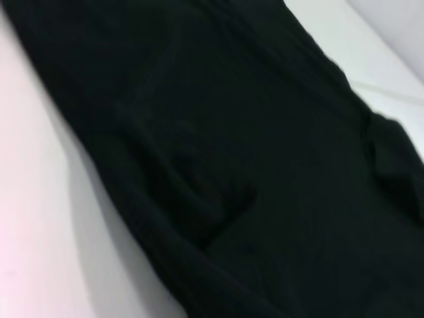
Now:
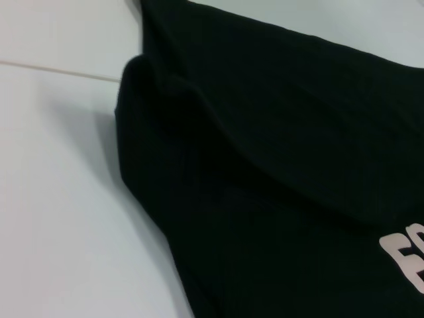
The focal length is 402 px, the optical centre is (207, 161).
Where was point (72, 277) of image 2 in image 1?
[43, 132]
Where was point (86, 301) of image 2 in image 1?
[55, 148]
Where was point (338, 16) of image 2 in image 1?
out of view
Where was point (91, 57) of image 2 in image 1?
out of view
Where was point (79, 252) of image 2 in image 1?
[46, 118]
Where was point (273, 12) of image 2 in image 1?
out of view
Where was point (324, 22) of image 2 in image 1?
out of view
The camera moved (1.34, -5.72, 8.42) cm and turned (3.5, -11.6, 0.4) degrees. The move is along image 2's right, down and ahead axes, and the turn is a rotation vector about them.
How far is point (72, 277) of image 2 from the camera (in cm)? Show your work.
Match in image 1: (43, 132)
Lens distortion: small
Corrected for the turn = (43, 132) rotated by (-3.5, 11.6, -0.4) degrees = (132, 158)
Disparity in y = 158 − 277 = -119 px
Pixels from centre = 158 − 161 = -3 px
Depth = (focal length × move down − pixels from centre × move ahead) ÷ disparity = (402 × (-5.72) − (-3) × 8.42) ÷ (-119) = (-2299.44 − (-25.26)) ÷ (-119) = -2274.18 ÷ (-119) = 19.1 cm
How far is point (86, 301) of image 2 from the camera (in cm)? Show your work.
Match in image 1: (55, 148)
Lens distortion: small
Corrected for the turn = (55, 148) rotated by (-3.5, 11.6, -0.4) degrees = (143, 173)
Disparity in y = 173 − 301 = -128 px
Pixels from centre = 173 − 161 = 12 px
Depth = (focal length × move down − pixels from centre × move ahead) ÷ disparity = (402 × (-5.72) − 12 × 8.42) ÷ (-128) = (-2299.44 − 101.04) ÷ (-128) = -2400.48 ÷ (-128) = 18.8 cm
